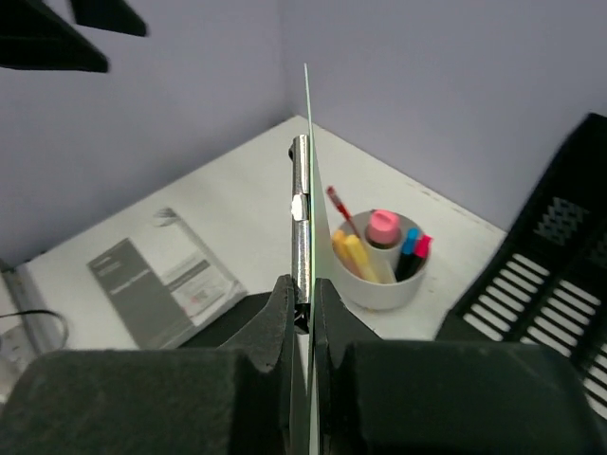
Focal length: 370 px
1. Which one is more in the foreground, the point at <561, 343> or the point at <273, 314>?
point at <273, 314>
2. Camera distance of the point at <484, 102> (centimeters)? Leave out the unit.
59.7
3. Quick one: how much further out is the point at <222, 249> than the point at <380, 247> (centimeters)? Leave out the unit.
15.8
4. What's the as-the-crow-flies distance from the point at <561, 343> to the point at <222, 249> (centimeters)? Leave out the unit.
57.4
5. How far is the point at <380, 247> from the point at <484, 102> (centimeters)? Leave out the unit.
29.7
